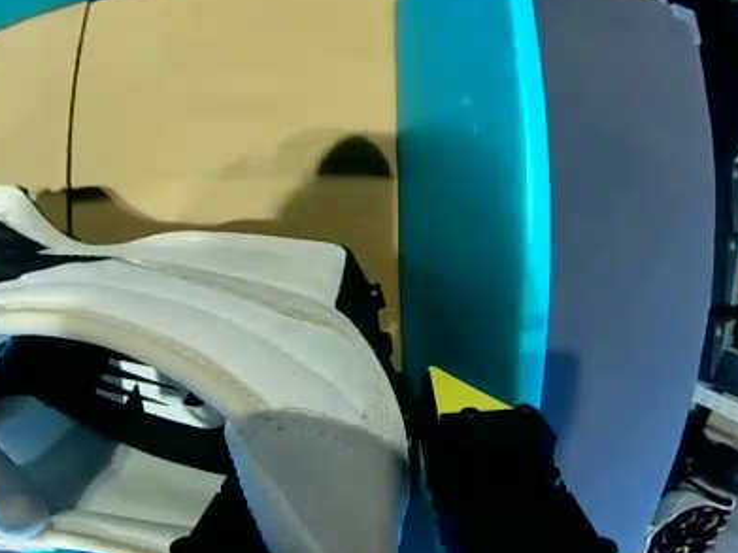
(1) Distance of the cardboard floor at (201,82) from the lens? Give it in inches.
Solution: 7.7 in
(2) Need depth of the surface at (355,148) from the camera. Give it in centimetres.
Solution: 21.5 cm
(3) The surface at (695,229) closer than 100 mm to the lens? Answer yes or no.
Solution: No
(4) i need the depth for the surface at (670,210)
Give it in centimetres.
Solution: 26.3 cm
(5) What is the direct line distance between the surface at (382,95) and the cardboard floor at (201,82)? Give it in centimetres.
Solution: 10.8 cm
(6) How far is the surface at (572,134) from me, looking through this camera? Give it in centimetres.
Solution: 24.0 cm
